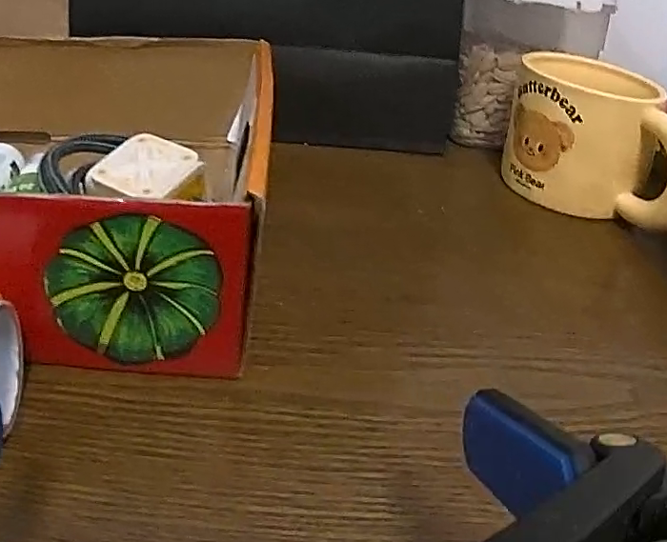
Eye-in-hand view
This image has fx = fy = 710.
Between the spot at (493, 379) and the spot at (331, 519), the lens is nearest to the spot at (331, 519).
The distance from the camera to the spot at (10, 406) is 22 centimeters.
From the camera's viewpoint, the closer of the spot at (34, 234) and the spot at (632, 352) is the spot at (34, 234).
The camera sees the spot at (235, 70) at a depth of 41 centimeters.
